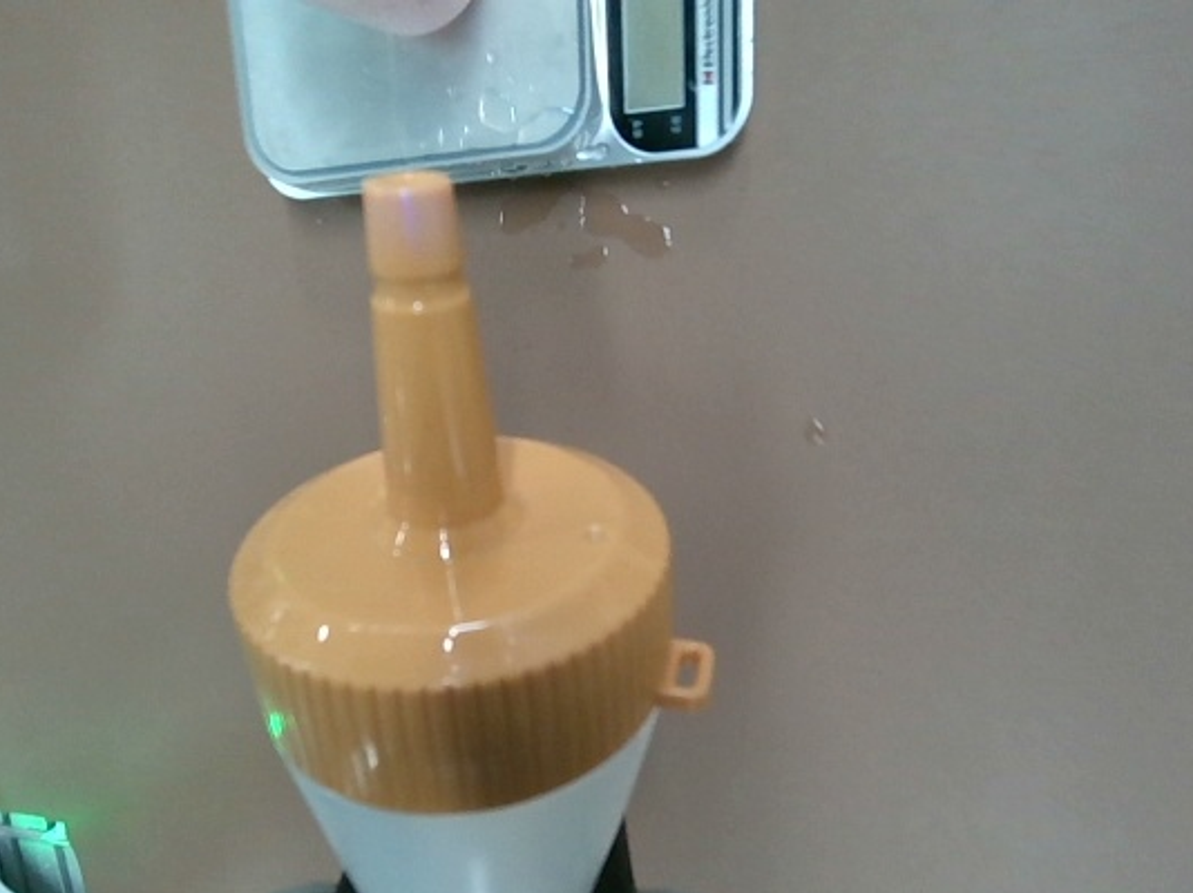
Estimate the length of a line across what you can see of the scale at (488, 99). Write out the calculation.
True span ≈ 20.1 cm
Opposite edges: (240, 100), (751, 100)
Span in pixels = 751 - 240 = 511 px
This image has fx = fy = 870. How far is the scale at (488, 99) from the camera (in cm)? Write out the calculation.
Distance from the camera = focal length * true span / span in pixels = 870 * 20.1 / 511 = 34.2 cm
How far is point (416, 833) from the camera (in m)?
0.099
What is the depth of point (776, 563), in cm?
36.3
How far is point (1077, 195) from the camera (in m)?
0.298
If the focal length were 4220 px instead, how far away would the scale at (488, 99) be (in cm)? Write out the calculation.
Distance from the camera = focal length * true span / span in pixels = 4220 * 20.1 / 511 = 166.0 cm
